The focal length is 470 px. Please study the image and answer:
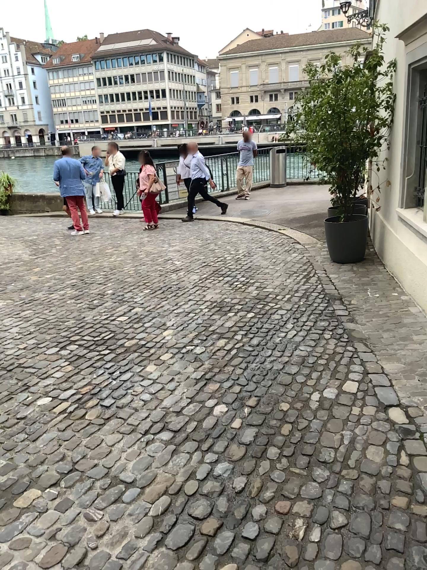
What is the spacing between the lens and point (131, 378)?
3.31 m

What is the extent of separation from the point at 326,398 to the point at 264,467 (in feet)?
2.56

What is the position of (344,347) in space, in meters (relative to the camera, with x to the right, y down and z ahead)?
(1.02, 0.53, 3.66)

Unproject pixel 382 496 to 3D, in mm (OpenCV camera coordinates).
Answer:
(766, 980, 2131)

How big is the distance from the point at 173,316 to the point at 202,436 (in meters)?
1.90

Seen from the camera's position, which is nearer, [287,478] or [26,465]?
[287,478]

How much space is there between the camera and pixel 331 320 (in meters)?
4.20

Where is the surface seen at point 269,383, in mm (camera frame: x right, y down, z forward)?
(380, 700, 3180)

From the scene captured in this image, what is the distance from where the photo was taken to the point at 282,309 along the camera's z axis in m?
4.50

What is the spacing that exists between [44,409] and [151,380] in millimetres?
708

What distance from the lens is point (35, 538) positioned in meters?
1.98

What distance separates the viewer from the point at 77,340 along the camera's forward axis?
13.1ft

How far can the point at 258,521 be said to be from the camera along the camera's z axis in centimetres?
203

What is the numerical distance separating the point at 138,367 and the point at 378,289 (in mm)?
2735

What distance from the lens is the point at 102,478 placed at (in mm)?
2318

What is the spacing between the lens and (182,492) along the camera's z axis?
2.21 metres

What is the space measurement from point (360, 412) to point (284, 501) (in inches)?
34.9

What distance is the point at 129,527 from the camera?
2.02 meters

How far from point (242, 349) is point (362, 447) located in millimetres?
1378
